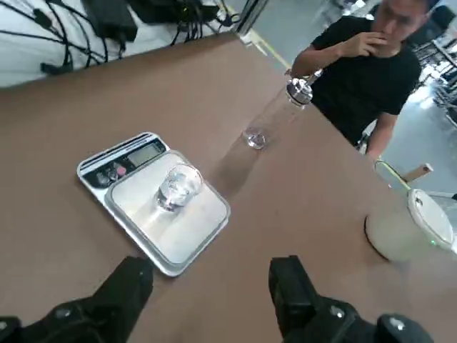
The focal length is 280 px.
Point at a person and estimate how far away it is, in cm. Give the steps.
Location: (364, 68)
Opposite edges: (315, 38), (414, 85)
Size in pixels = √((414 - 315)² + (85 - 38)²) = 110 px
Actual size ≈ 48.6 cm
Distance = focal length × actual size / size in pixels = 280 × 48.6 / 110 = 123.7 cm
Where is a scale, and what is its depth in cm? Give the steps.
Location: (151, 200)
Opposite edges: (114, 146), (204, 248)
Size in pixels = √((204 - 114)² + (248 - 146)²) = 136 px
Actual size ≈ 20.4 cm
Distance = focal length × actual size / size in pixels = 280 × 20.4 / 136 = 42.0 cm
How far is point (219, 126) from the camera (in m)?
0.60
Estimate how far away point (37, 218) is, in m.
0.33
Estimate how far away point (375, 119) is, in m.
1.34
